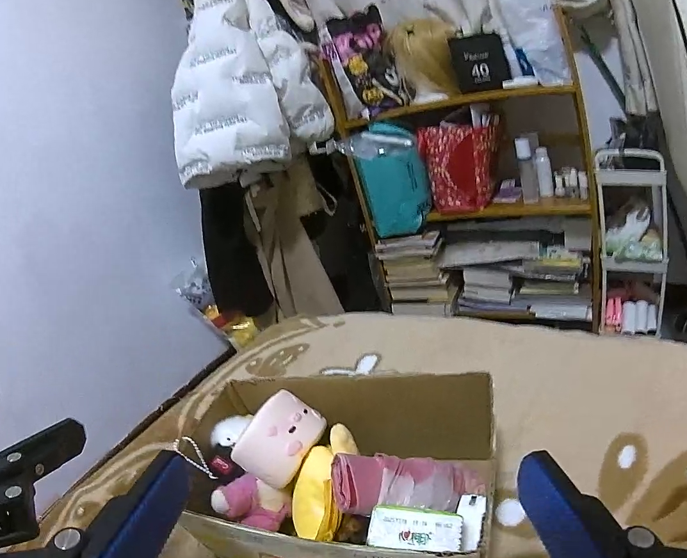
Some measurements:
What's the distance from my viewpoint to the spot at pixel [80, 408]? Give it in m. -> 1.027 m from the camera.
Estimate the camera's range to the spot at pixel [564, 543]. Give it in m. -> 0.064 m, roughly.
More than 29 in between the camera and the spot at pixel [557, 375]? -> no
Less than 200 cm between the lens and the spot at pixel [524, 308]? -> yes
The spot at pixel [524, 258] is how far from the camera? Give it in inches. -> Roughly 41.9 in.
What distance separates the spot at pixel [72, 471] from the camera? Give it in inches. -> Close to 37.9 in.
